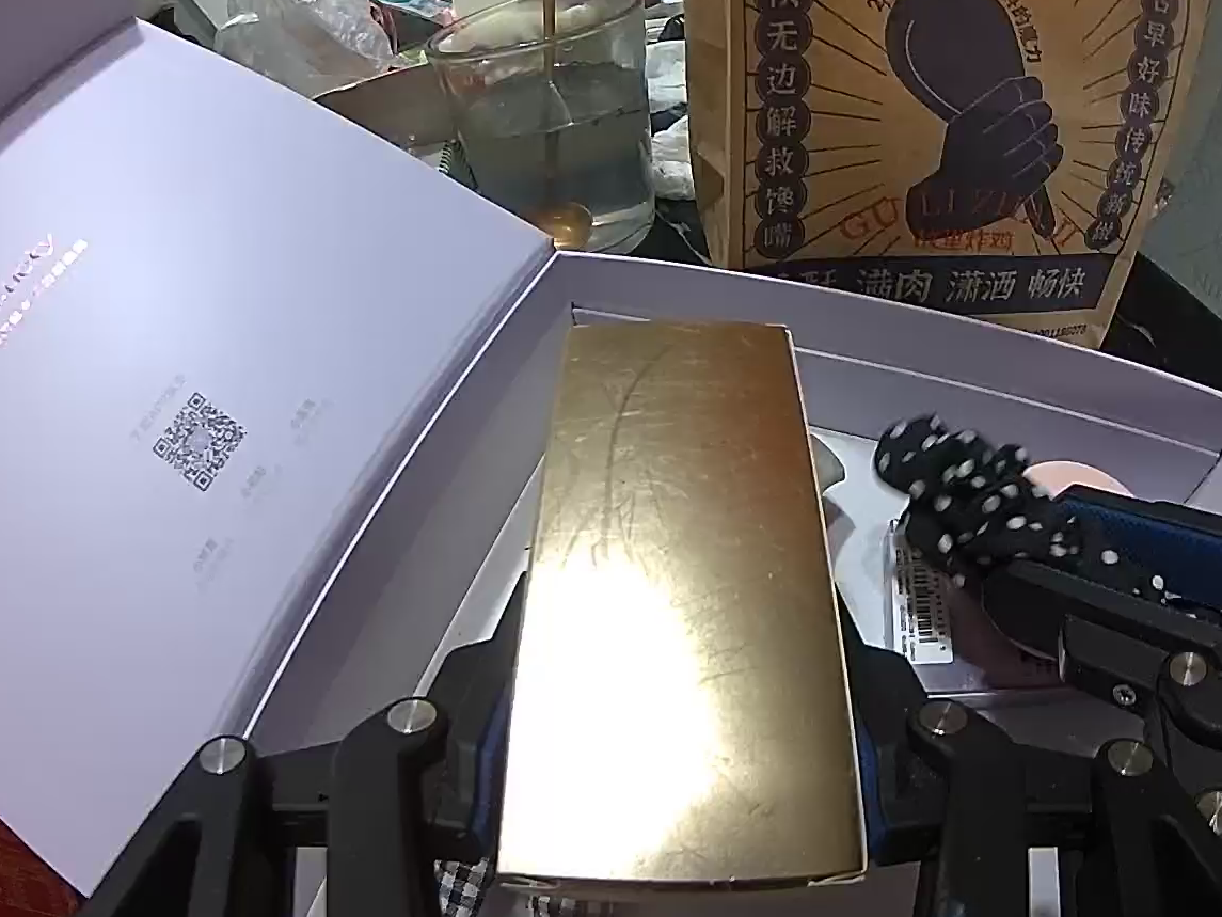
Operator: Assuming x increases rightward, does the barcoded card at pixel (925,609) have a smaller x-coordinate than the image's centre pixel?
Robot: no
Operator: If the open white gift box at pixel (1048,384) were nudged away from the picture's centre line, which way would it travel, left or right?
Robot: right
